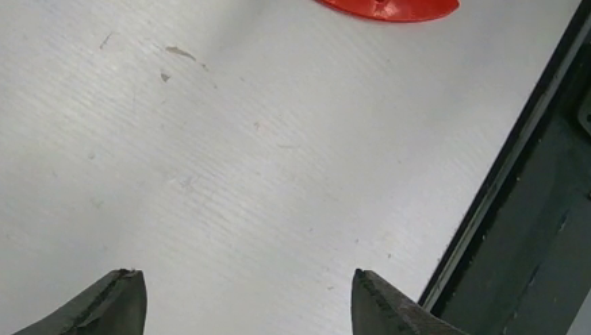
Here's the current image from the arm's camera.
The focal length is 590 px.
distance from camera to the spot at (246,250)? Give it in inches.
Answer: 13.9
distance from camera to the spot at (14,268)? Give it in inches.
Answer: 11.5
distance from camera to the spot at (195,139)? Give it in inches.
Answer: 13.2
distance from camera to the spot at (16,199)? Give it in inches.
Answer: 11.5
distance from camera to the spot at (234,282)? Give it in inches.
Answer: 13.9
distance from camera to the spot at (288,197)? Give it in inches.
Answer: 14.4
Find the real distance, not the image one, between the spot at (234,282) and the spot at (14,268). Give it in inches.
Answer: 5.0
